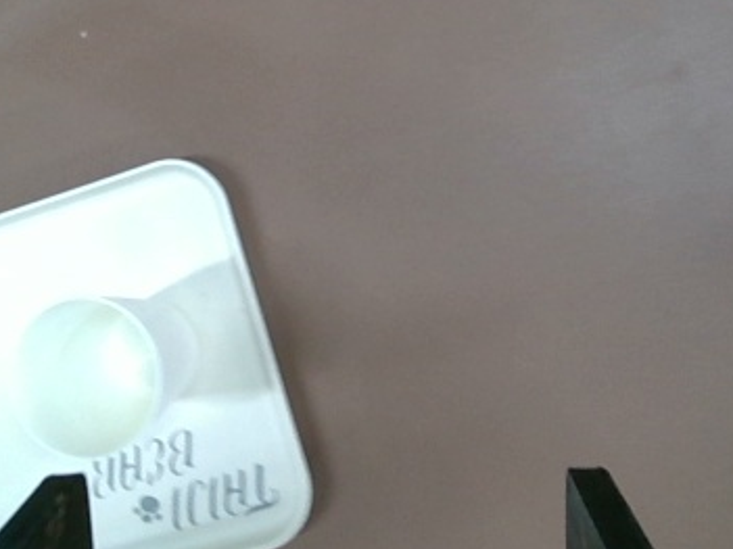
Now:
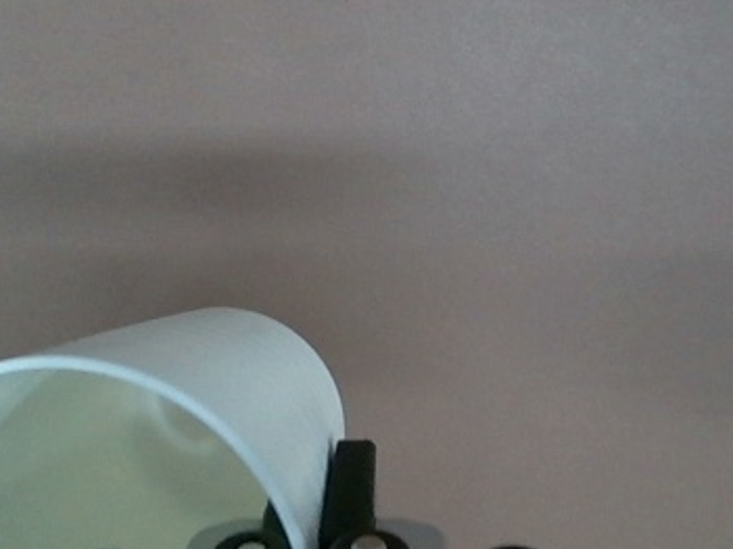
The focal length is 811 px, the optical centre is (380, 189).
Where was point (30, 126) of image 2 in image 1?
[608, 223]
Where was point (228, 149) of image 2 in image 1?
out of view
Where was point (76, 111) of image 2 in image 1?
[640, 197]
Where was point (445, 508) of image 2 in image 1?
out of view
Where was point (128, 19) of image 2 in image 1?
[654, 111]
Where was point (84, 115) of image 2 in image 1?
[648, 198]
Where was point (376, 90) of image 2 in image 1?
out of view
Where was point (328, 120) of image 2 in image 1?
out of view
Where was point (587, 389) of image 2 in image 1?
out of view
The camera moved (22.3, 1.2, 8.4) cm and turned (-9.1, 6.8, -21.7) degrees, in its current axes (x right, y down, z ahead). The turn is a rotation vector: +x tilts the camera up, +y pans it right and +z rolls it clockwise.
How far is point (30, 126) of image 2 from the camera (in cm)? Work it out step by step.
In image 1: (608, 223)
Lens distortion: small
Without the rotation = (608, 223) rotated by (9.1, -6.8, 21.7) degrees = (505, 160)
Parallax in x = 505 - 30 = 475 px
Pixels from centre = 505 - 380 = 125 px
Depth = (focal length · move right - pixels from centre · move ahead) / parallax = (811 · 22.3 - 125 · 8.4) / 475 = (18085.3 - 1050) / 475 = 17035.3 / 475 = 35.9 cm
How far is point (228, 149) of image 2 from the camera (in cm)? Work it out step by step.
In image 1: out of view, so can't triangulate
Depth by eye ≈ 35.6 cm
